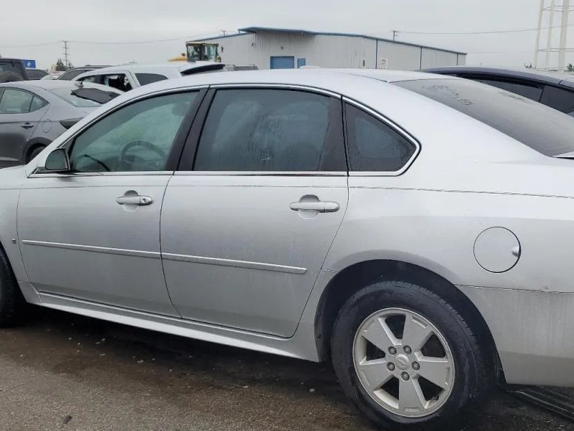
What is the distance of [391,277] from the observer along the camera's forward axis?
297 cm

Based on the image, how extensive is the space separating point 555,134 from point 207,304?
1.84 m

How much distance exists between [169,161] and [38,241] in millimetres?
1081

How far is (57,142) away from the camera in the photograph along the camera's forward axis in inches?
174

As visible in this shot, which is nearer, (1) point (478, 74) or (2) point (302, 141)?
(2) point (302, 141)

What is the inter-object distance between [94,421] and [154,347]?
99 centimetres

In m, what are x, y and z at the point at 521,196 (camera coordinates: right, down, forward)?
(0.87, -0.07, 2.63)

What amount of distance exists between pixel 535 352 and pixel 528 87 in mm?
3855

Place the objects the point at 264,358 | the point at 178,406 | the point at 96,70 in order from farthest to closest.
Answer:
the point at 96,70 → the point at 264,358 → the point at 178,406

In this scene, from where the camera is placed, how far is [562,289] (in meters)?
2.51

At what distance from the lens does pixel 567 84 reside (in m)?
5.81

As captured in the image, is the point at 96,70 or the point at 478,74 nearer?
the point at 478,74

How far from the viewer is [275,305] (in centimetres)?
330

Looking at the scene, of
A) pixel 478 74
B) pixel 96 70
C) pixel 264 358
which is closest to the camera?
pixel 264 358

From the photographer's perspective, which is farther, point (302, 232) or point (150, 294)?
point (150, 294)

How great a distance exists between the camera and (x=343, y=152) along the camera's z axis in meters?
3.16

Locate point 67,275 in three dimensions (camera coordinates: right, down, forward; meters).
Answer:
(-1.26, 0.35, 4.20)

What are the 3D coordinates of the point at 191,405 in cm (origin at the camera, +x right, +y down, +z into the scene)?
(-47, 93, 351)

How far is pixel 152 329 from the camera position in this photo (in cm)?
385

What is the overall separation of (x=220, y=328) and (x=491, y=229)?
154 centimetres

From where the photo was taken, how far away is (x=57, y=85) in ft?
33.7

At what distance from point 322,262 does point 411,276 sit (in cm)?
40

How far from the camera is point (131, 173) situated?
12.9 feet
